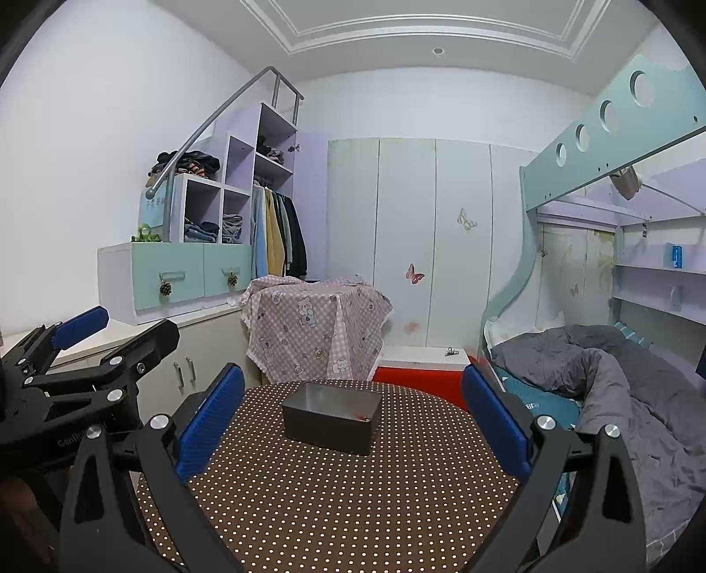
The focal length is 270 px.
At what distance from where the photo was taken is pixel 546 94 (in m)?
1.333

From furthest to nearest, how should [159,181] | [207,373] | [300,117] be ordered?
[300,117], [207,373], [159,181]

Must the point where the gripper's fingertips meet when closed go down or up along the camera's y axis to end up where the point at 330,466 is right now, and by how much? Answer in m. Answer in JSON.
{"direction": "down", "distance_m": 0.218}

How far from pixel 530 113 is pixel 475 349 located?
1.840 m

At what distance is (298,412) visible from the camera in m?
0.374

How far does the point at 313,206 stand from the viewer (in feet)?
5.930

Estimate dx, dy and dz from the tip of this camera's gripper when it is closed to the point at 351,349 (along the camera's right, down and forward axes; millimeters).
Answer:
(-1, 238, 1079)

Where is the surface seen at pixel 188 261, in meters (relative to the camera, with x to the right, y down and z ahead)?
(-0.667, -0.110, 0.974)

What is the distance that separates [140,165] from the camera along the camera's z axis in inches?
37.36

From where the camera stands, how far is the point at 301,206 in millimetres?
1820

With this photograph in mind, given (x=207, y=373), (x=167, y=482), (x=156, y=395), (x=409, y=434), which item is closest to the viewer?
(x=167, y=482)

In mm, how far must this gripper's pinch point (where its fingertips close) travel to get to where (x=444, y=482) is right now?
299

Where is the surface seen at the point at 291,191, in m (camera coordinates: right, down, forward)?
(-0.424, -0.686, 1.821)

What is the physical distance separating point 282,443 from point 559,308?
193.1 cm

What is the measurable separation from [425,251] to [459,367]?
2.534 ft

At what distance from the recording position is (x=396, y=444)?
1.248 feet

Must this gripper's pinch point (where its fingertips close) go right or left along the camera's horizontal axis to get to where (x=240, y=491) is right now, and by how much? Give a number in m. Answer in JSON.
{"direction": "left", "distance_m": 0.142}

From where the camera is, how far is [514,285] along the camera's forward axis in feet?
5.184

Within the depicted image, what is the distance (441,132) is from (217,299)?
1.753 metres

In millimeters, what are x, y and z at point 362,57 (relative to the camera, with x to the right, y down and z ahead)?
(81, -1761, 1535)

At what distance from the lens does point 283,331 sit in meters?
1.230

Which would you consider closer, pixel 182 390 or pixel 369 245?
pixel 182 390

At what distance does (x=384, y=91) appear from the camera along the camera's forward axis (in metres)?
1.685

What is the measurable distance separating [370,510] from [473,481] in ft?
0.481

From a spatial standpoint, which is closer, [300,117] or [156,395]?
[156,395]

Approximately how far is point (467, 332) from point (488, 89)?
185.0 cm

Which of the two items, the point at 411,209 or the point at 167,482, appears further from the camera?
the point at 411,209
